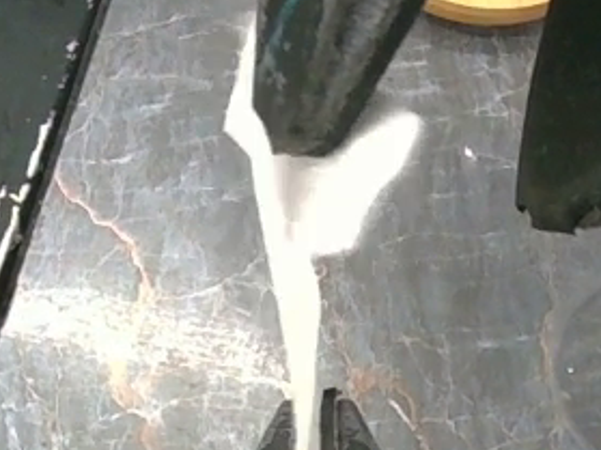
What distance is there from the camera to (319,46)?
80 mm

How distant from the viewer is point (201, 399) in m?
0.339

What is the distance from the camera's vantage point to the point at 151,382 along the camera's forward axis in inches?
13.44

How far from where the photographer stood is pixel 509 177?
1.242 feet

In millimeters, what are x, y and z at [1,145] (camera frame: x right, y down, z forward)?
(-119, -31, 378)

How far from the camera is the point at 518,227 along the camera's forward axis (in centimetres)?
37.0

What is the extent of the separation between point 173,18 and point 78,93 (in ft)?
0.169

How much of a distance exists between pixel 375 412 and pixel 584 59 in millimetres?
252

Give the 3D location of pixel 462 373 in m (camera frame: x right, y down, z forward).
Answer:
(0.061, 0.056, 0.345)

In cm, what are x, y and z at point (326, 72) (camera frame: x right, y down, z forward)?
(0.2, -1.3, 8.0)

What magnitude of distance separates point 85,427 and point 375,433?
0.346ft

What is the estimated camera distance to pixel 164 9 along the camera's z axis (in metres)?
0.407

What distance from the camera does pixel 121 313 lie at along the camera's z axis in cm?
35.2

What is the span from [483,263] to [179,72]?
14.8cm

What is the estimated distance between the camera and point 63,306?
35.2cm

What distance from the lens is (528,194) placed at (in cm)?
10.6
